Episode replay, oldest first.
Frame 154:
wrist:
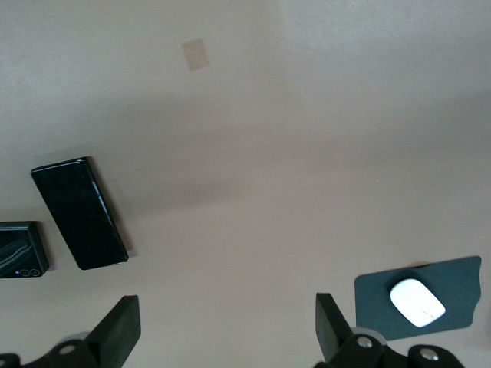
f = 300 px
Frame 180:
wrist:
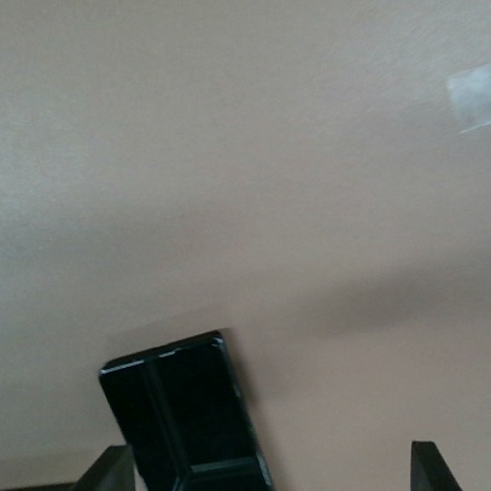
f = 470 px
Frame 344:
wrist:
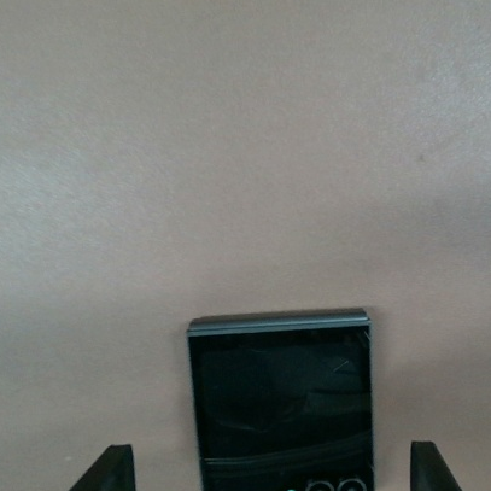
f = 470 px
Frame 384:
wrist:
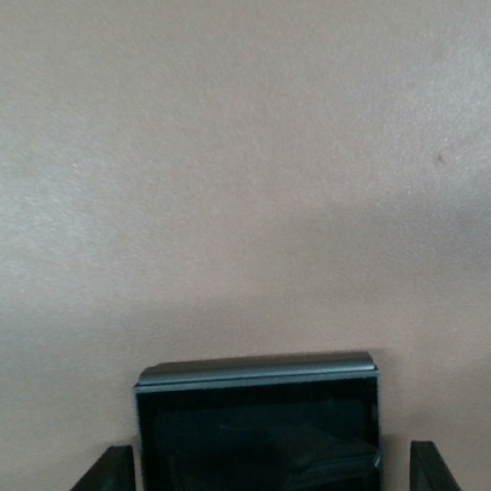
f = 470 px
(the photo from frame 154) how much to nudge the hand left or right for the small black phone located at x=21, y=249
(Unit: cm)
30.1 centimeters to the left
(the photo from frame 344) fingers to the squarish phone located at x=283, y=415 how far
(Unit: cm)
2.2 centimeters
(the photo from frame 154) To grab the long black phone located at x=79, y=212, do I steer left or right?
Left
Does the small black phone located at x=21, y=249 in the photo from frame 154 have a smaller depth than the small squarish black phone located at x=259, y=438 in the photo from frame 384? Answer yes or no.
No
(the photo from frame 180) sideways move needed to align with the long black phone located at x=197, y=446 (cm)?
5.2 centimeters to the left
